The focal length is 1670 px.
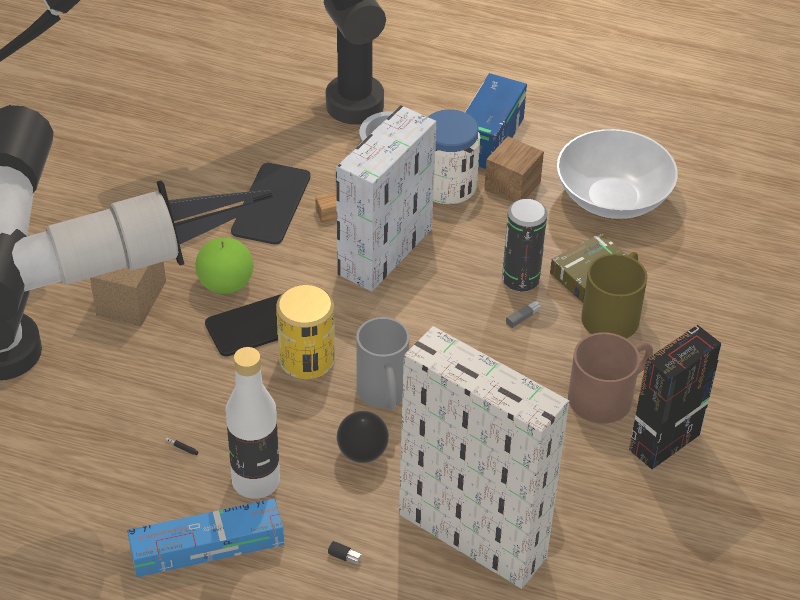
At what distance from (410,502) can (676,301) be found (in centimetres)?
53.0

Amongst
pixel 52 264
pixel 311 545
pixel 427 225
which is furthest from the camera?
pixel 427 225

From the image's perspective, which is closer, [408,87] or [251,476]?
[251,476]

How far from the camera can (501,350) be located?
88.40 inches

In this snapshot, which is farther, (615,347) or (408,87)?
(408,87)

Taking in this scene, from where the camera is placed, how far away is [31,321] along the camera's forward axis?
2.218m

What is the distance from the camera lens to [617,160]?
8.158 feet

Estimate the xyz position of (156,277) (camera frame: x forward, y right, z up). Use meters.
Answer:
(2.278, -0.331, 0.031)

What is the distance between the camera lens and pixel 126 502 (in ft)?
6.763

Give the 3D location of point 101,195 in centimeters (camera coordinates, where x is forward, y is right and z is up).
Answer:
(243.9, -43.5, 15.2)

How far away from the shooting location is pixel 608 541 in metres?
2.035

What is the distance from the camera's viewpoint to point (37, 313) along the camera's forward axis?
227.6 centimetres

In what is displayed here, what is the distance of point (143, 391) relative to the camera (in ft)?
7.167

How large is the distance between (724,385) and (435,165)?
20.29 inches

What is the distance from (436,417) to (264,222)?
0.619 meters

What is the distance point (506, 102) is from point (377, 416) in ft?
2.048

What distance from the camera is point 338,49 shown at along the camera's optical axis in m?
2.492

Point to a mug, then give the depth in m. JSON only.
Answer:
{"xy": [614, 294], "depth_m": 2.199}
